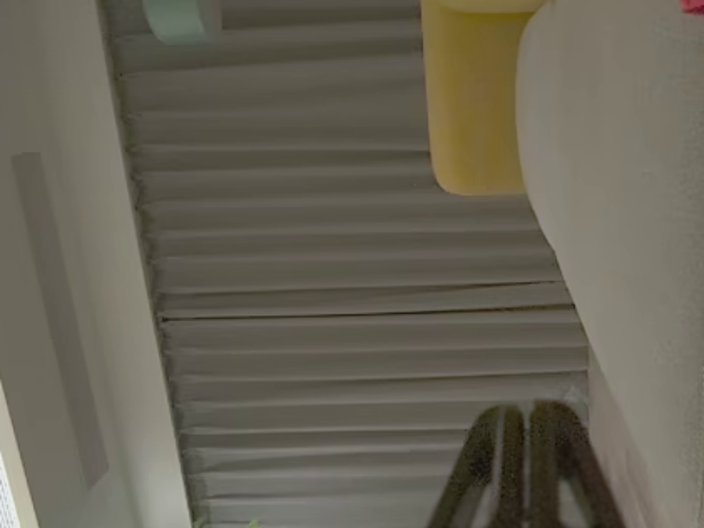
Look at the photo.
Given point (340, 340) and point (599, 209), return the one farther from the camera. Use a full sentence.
For point (340, 340) versus point (599, 209), the deeper object is point (340, 340).
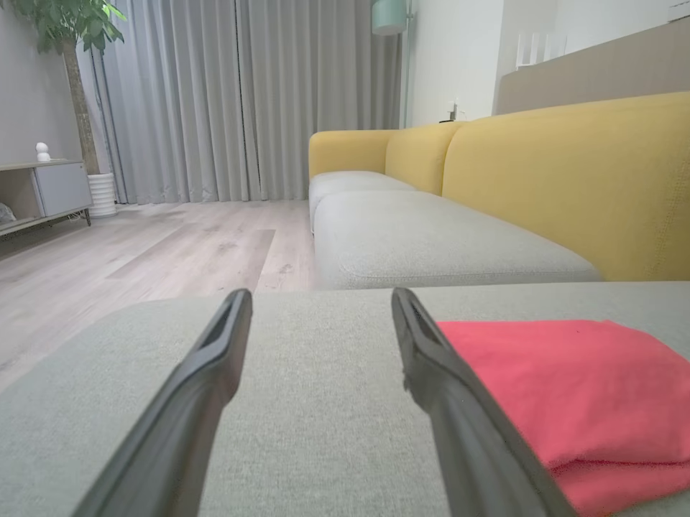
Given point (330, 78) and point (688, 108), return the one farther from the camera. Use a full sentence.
For point (330, 78) versus point (688, 108), the deeper object is point (330, 78).
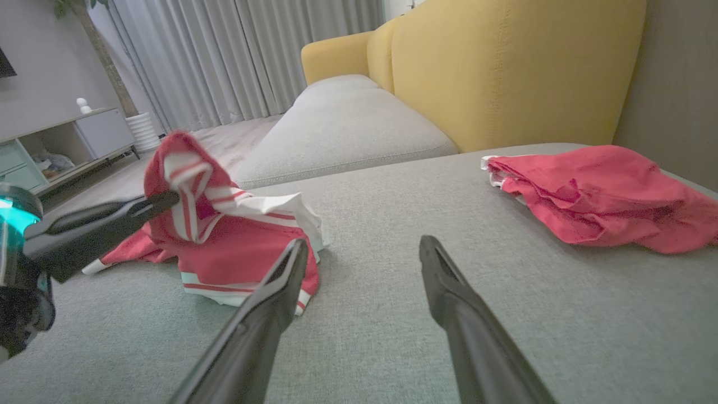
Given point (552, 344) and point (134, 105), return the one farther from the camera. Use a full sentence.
For point (552, 344) versus point (134, 105), the deeper object is point (134, 105).
